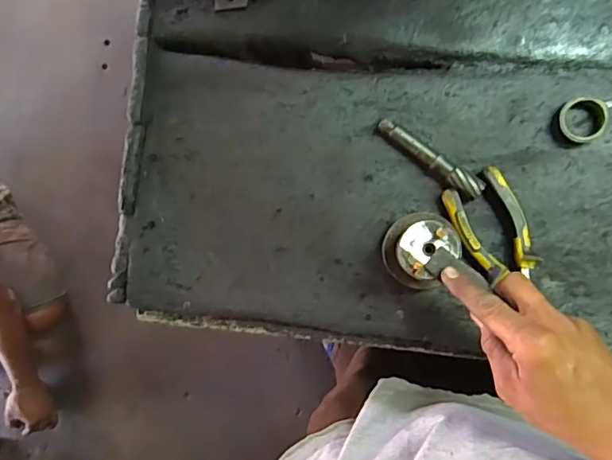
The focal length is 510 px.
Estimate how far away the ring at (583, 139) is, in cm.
48.0
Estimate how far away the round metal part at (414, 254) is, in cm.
46.5
